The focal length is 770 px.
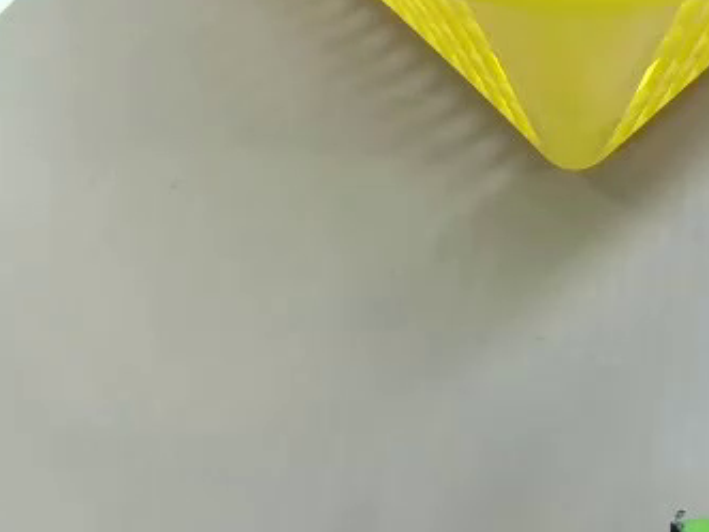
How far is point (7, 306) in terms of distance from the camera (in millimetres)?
294

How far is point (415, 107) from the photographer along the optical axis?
0.266 m

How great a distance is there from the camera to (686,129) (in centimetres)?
24.1

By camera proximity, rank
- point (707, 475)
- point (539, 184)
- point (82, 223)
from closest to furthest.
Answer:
point (707, 475) → point (539, 184) → point (82, 223)

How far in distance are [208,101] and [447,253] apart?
0.360 feet

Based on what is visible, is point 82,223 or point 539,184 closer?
point 539,184

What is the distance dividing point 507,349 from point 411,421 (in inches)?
1.53

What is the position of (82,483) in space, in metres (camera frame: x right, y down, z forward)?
(-0.104, 0.080, 0.272)

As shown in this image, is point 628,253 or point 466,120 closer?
point 628,253

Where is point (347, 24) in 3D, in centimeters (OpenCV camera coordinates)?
(-0.4, -9.0, 27.9)

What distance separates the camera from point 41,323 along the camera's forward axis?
28.8cm

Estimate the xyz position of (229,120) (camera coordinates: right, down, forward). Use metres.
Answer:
(-0.047, -0.054, 0.283)

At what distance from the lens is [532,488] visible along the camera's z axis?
0.762ft

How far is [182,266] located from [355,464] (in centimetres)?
9.5

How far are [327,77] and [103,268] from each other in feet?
0.361

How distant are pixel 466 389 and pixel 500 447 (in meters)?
0.022

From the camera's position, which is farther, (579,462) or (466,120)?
(466,120)

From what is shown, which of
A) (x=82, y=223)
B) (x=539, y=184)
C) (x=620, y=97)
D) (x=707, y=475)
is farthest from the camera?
(x=82, y=223)

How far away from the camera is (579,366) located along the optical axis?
0.236m

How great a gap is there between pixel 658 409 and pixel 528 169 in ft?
0.293

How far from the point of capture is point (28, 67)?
0.315 m

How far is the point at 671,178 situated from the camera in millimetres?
239

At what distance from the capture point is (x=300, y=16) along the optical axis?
0.934ft
